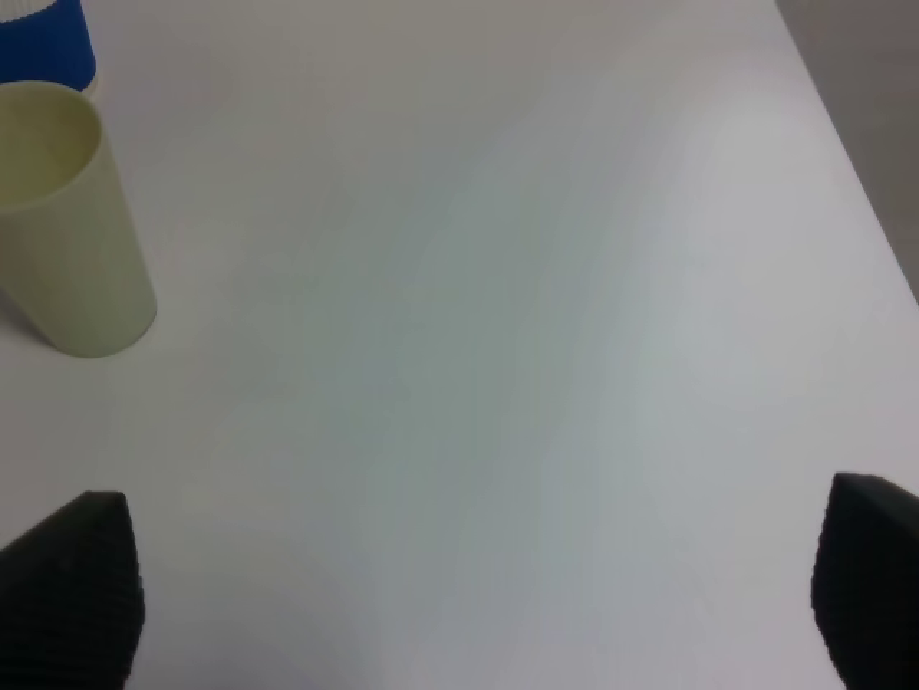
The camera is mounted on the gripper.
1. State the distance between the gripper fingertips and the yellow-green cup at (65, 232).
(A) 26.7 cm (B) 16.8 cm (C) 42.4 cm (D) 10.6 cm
(A) 26.7 cm
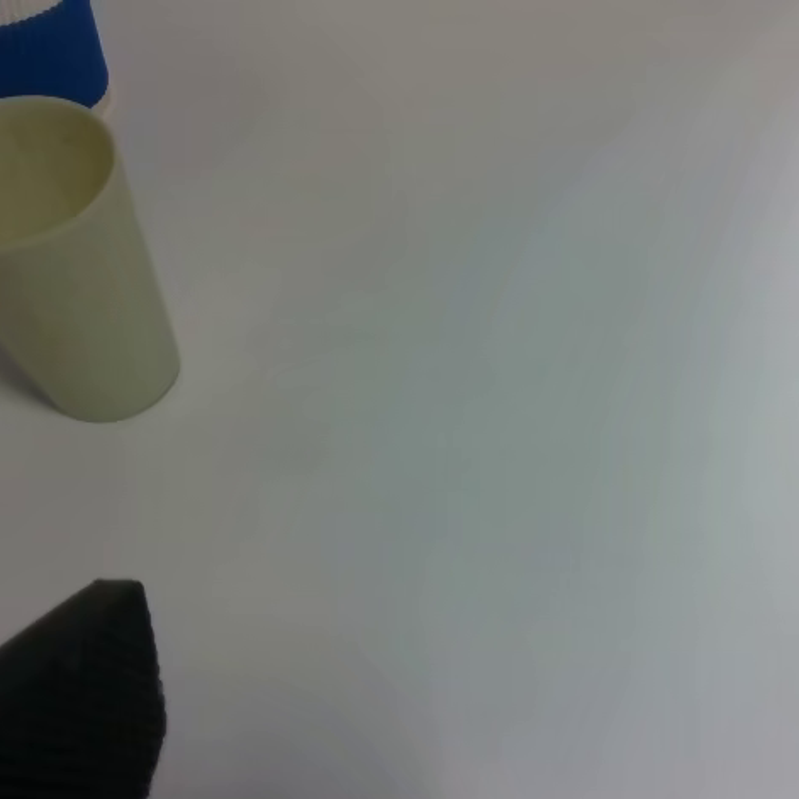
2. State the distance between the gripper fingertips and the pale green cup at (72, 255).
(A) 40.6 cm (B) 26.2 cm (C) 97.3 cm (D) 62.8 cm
(B) 26.2 cm
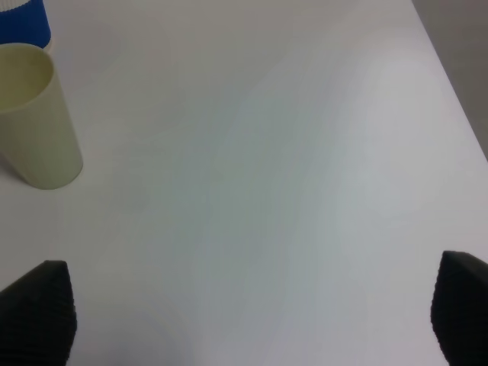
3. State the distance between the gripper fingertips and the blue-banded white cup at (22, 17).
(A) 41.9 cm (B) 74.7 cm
(A) 41.9 cm
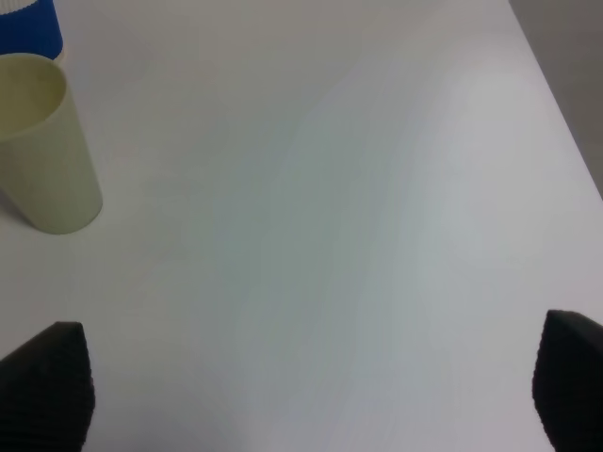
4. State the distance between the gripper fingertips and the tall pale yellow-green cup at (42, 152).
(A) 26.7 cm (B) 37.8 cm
(A) 26.7 cm
